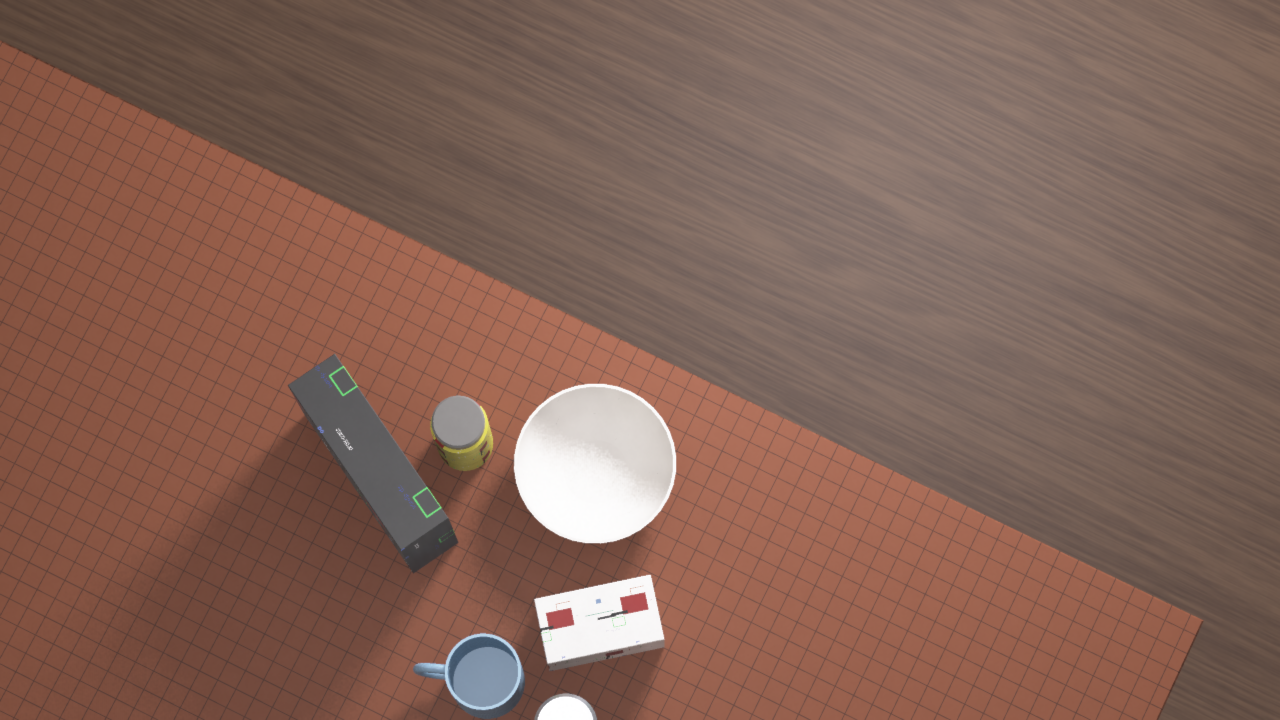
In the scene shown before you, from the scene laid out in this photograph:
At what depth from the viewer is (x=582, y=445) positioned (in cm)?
346.1

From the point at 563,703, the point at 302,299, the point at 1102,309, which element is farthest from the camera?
the point at 1102,309

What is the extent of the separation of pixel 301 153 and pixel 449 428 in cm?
106.9

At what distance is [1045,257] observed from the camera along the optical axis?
427.5 cm

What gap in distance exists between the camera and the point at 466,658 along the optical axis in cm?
341.3

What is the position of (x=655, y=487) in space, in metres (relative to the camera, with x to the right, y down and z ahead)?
(0.017, 0.137, 3.432)

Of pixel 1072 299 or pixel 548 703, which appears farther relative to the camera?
pixel 1072 299

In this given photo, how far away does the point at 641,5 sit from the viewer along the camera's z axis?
4.354 m

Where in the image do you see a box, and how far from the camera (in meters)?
(599, 623), 3.356 meters

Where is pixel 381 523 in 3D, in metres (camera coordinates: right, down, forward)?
(-0.270, 0.171, 3.325)

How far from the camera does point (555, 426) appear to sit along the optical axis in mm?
3450

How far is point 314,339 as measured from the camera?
3.492 metres

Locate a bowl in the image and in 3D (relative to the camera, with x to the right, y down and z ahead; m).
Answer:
(595,463), at (-0.048, 0.112, 3.457)

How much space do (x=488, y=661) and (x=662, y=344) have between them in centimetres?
92.9

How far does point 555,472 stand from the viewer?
345.4 centimetres

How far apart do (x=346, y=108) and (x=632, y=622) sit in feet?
3.987

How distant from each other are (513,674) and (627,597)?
0.515 feet

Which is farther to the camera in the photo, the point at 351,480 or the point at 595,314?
the point at 595,314

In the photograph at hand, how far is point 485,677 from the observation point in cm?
340.9
